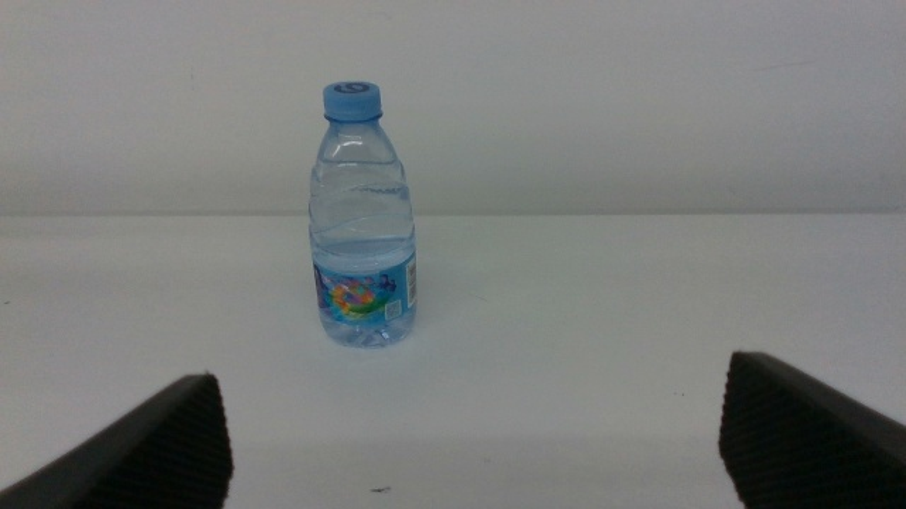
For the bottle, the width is 6 cm.
